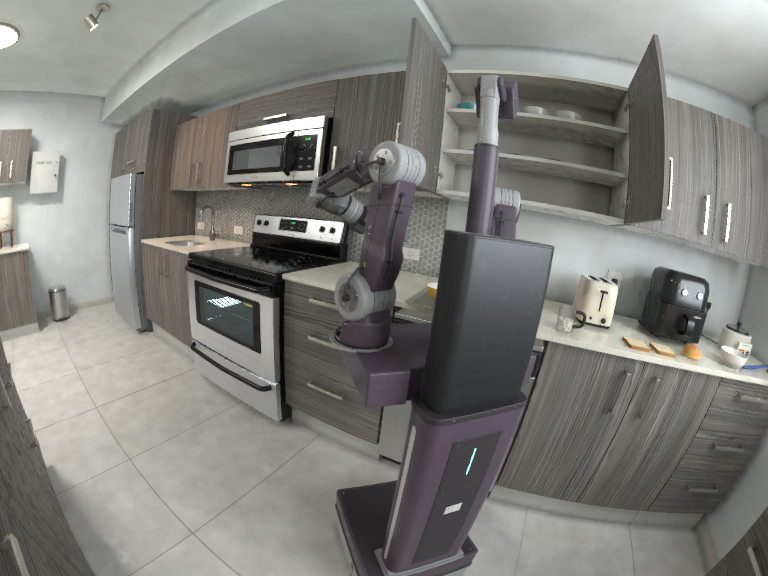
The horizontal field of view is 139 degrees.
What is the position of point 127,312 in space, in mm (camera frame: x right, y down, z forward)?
(-2557, 244, 2430)

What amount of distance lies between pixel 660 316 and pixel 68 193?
16.740ft

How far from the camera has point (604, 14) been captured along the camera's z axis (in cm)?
78.1

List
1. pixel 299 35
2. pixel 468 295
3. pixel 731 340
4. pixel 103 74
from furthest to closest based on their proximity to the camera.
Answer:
pixel 103 74, pixel 299 35, pixel 731 340, pixel 468 295

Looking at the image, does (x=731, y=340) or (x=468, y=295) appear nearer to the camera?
(x=468, y=295)

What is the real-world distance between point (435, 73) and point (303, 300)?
3.923 feet

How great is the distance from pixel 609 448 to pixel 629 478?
229mm

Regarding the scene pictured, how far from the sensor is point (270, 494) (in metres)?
1.18

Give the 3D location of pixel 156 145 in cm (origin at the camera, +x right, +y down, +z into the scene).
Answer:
(-208.5, -130.6, 217.3)

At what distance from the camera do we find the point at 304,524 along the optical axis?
41.31 inches

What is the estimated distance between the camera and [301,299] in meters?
1.48

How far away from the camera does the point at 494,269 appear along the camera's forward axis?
50.0cm

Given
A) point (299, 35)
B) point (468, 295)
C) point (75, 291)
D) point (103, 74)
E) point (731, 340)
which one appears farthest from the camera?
point (75, 291)

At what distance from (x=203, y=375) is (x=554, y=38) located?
10.238 ft

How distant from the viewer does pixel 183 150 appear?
2264 mm

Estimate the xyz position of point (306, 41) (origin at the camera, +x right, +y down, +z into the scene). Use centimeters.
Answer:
(-45.5, -144.6, 142.8)

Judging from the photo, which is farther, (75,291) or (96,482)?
(75,291)

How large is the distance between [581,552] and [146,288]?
3625mm

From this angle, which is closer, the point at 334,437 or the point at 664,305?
the point at 664,305

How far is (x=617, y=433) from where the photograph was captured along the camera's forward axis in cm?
91.8

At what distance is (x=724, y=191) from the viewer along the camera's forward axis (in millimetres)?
766

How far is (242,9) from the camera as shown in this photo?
1.11m

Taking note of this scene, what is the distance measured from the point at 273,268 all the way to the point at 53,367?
2.23m
